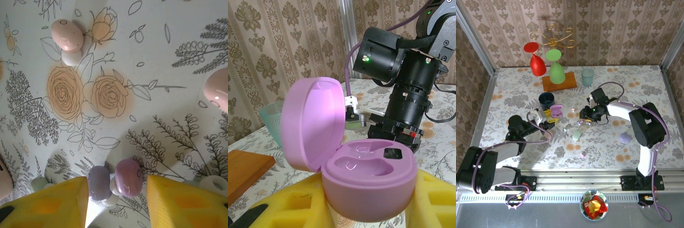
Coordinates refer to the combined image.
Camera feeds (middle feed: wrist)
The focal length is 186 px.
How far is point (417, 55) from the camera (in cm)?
26.5
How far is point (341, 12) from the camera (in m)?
0.800
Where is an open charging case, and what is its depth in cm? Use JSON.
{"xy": [371, 163], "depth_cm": 7.7}
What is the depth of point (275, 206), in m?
0.061
